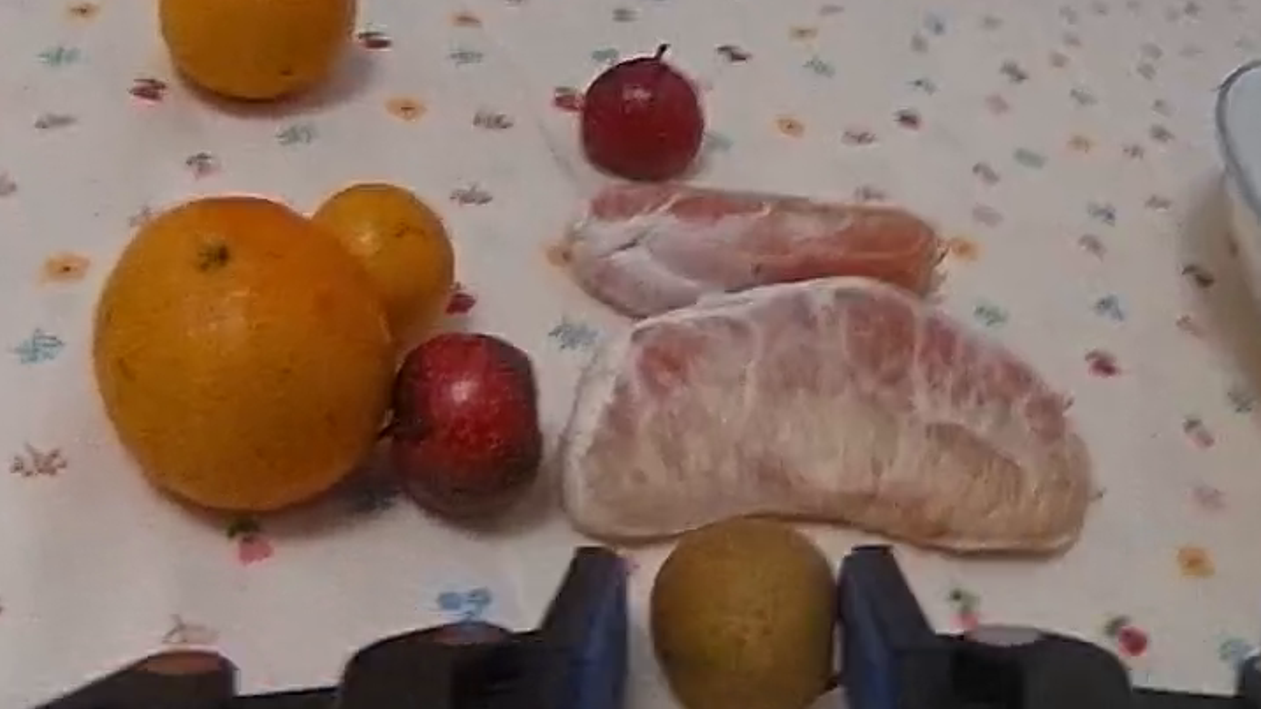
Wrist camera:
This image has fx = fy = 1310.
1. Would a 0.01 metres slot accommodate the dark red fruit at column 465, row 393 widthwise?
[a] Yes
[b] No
b
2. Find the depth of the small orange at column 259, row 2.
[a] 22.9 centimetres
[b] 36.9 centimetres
a
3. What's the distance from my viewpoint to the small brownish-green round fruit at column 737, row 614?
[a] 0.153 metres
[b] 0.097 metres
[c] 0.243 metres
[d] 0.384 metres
a
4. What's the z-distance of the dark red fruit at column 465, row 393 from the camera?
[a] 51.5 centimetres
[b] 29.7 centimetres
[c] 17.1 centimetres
c
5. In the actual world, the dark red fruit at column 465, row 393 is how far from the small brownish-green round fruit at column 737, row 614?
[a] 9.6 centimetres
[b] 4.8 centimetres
b
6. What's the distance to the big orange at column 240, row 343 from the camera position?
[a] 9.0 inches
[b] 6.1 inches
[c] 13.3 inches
b
